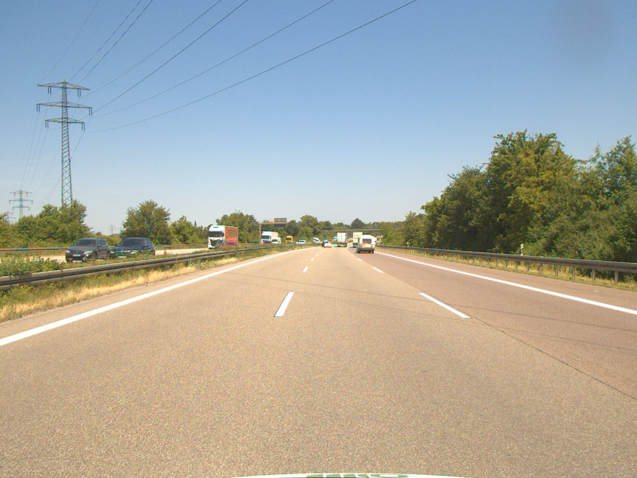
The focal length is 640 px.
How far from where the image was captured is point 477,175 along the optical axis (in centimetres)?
5284

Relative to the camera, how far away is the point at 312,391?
6432 millimetres

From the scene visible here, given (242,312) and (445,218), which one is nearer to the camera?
(242,312)

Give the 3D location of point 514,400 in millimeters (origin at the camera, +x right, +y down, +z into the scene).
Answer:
(1875, 1471, 6130)

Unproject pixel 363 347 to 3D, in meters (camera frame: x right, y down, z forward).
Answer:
(0.63, 1.45, 9.02)

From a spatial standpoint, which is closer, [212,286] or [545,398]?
[545,398]

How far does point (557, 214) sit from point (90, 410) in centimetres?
4041

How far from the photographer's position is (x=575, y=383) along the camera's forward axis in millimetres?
6775

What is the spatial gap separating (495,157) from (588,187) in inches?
536

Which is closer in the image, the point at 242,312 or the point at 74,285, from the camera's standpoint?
the point at 242,312

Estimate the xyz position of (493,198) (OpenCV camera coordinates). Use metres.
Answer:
(16.02, -3.55, 58.79)

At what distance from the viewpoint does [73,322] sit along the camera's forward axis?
11724 mm

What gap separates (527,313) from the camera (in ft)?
43.3

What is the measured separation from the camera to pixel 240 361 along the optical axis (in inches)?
315

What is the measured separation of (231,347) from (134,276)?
15.8 m

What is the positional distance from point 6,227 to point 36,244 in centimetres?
484

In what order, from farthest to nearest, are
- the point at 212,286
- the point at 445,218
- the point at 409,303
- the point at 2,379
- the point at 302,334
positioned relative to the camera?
the point at 445,218 → the point at 212,286 → the point at 409,303 → the point at 302,334 → the point at 2,379

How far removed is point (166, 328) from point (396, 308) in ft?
18.0

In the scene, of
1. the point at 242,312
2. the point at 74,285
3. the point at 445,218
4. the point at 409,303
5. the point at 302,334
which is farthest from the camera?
the point at 445,218

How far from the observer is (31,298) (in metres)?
14.5

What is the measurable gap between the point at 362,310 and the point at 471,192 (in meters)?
49.2

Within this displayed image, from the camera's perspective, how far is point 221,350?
8646 millimetres

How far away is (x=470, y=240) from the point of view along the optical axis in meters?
63.0
